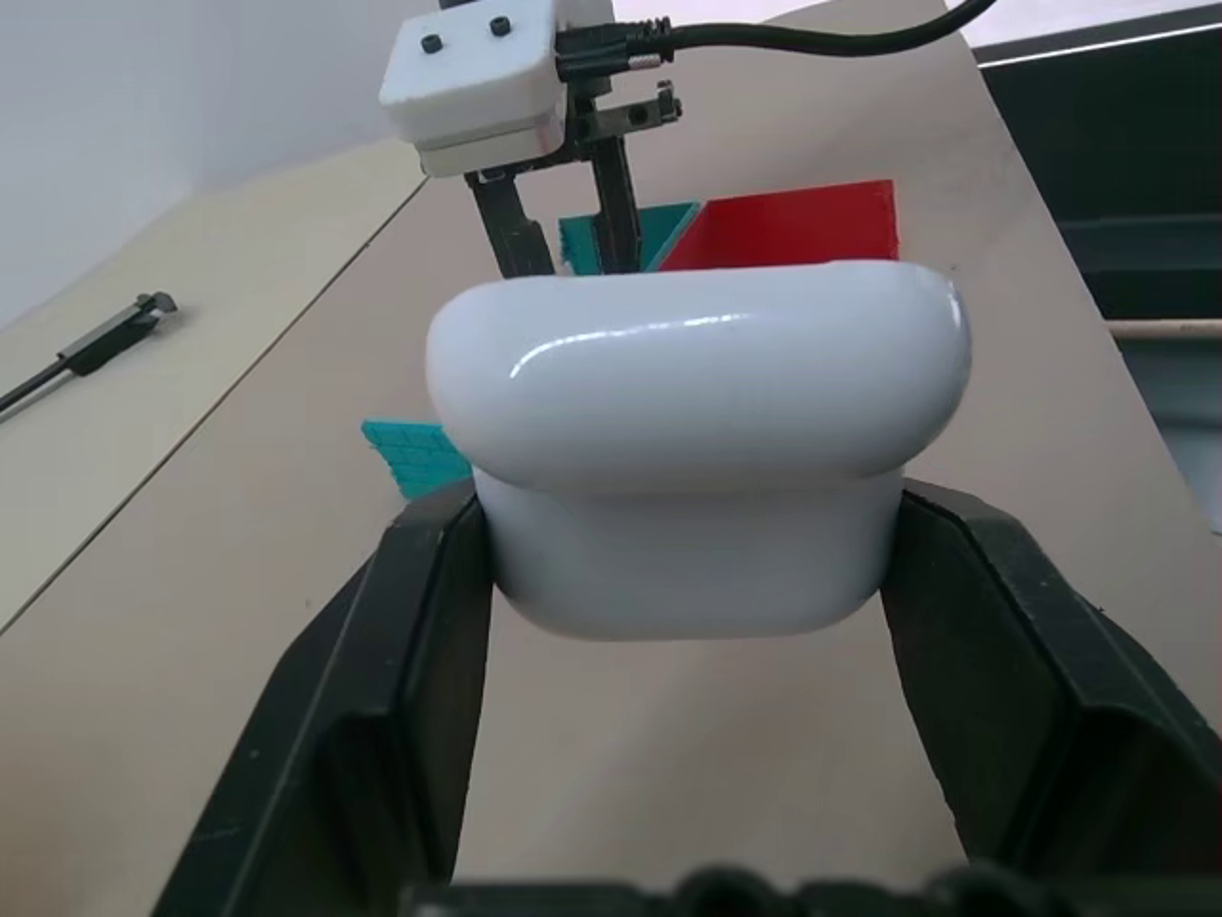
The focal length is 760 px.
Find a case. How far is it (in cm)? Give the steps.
Position in the image: (699, 459)
Endpoints: (473, 465), (932, 443)
Apparent span = √((932 − 473)² + (465 − 443)²) = 460 px
Actual span ≈ 4.4 cm
Depth = focal length × actual span ÷ apparent span = 760 × 4.4 ÷ 460 = 7.3 cm
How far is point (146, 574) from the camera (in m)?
0.280
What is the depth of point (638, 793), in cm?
15.0
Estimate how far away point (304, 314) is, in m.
0.441
